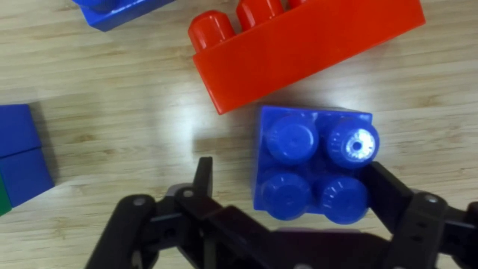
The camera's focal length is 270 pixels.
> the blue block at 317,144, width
Approximately 5.5 centimetres.
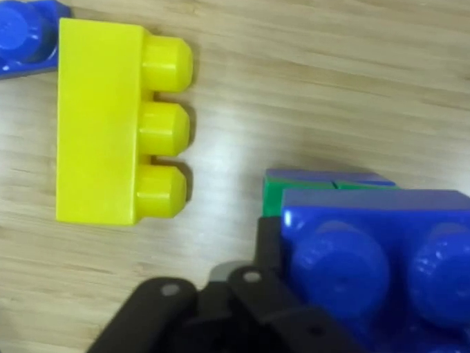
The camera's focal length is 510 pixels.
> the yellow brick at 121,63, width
Approximately 6.1 centimetres.
